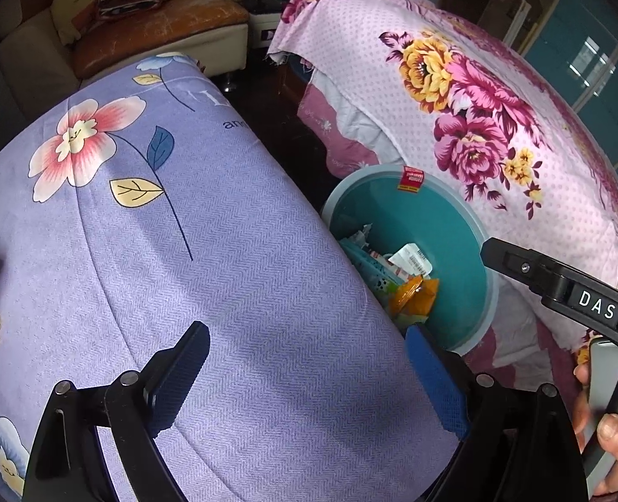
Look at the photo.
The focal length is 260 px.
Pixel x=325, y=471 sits 4.7 inches from the camera.
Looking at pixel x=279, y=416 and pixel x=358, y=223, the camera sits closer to pixel x=279, y=416.
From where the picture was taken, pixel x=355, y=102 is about 17.3 inches away.
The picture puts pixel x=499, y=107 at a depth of 10.0 inches.
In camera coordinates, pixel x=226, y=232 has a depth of 6.8 inches.
